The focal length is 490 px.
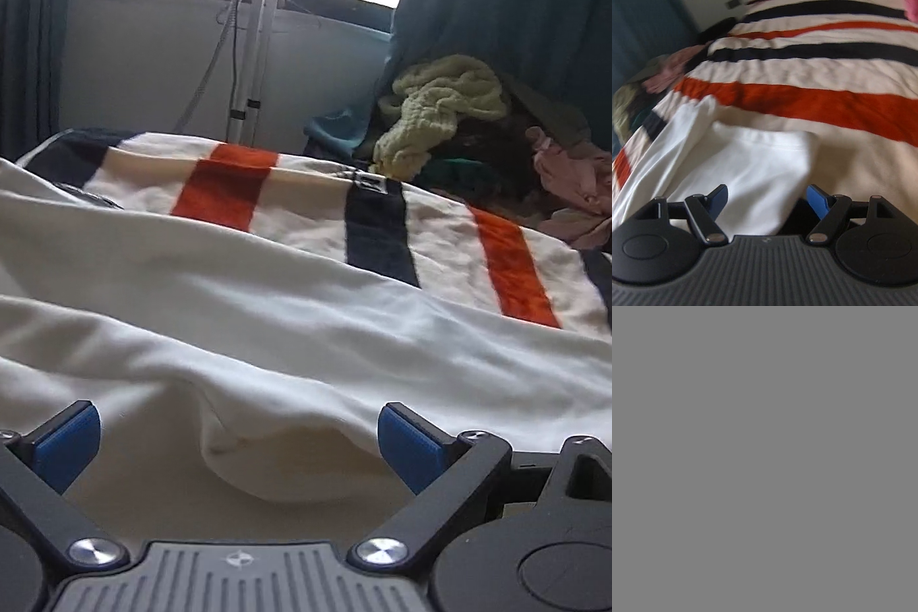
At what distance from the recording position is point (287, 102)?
5.369 ft

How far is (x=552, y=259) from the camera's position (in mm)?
714

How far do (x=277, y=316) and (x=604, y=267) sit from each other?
2.136ft

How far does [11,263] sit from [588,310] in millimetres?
705

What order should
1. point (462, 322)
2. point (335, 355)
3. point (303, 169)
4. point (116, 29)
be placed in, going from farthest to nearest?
point (116, 29), point (303, 169), point (462, 322), point (335, 355)

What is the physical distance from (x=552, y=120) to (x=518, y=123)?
5.84 inches

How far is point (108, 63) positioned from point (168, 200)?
1360 mm

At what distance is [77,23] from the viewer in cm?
144.3

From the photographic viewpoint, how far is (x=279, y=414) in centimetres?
25.9

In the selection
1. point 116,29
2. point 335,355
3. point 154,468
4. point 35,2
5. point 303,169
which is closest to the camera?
point 154,468

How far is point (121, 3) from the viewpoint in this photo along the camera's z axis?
1.424m

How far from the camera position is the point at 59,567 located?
2.25 inches

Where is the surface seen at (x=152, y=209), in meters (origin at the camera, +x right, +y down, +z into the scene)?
(-0.171, -0.108, 0.525)

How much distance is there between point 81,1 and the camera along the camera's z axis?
1398mm

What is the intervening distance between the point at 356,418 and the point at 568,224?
1294 millimetres

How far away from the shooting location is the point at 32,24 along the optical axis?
4.325 feet

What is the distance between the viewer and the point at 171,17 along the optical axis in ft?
4.817

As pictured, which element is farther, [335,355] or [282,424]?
[335,355]

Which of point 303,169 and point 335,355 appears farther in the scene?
point 303,169

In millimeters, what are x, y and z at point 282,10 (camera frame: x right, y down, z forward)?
(-52, -1025, 1493)

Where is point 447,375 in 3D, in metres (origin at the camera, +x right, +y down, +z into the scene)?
(0.118, 0.057, 0.394)

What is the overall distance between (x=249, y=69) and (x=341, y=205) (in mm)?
1108

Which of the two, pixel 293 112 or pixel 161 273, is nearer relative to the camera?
pixel 161 273
